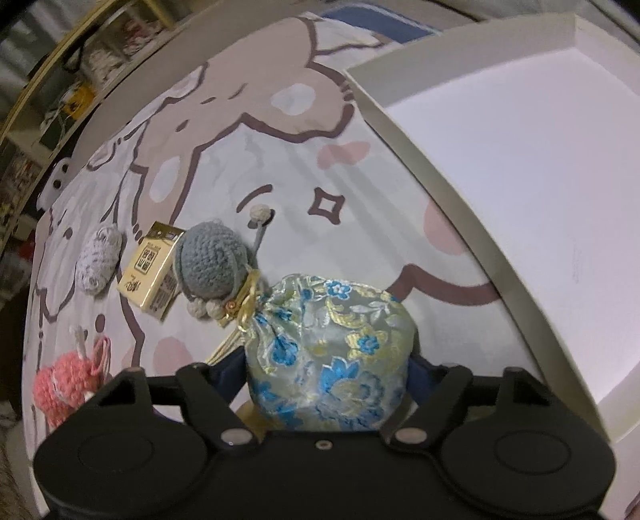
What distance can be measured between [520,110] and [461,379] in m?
0.209

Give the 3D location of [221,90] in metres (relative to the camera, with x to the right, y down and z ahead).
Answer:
(-0.136, -0.243, 0.313)

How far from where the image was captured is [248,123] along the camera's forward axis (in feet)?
0.851

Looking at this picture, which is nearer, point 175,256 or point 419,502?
point 419,502

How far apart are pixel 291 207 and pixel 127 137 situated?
0.389 metres

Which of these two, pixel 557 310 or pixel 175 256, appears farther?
pixel 175 256

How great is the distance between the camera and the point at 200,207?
0.784 feet

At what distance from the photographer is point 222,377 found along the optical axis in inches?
4.05

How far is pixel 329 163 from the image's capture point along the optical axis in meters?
0.208

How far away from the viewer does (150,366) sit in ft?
0.636

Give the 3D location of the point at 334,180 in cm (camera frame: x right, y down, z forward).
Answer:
(0.5, -6.8, 20.0)

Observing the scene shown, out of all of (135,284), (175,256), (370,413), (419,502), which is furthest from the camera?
(135,284)

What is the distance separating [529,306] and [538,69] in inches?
9.77

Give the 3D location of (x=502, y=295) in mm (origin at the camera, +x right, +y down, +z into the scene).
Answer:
(85, 8, 126)

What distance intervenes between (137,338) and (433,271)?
229mm

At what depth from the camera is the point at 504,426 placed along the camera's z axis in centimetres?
5.2

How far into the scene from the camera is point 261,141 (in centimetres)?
24.2

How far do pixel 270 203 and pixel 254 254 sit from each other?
1.62 inches

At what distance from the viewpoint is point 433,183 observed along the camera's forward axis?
0.140 m

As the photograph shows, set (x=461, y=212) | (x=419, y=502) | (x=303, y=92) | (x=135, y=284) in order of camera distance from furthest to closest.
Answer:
(x=303, y=92) → (x=135, y=284) → (x=461, y=212) → (x=419, y=502)

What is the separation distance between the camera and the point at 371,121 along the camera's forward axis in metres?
0.186

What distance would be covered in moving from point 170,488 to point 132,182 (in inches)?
14.81
